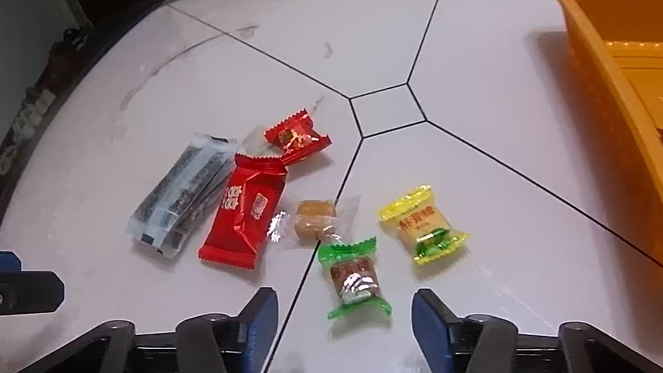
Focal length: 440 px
Give me the width of the small red candy at (234, 241), please. Answer: ~31 mm
How much length does the small red candy at (234, 241) have? Answer: ~65 mm
distance camera the small red candy at (234, 241) Answer: ~233 mm
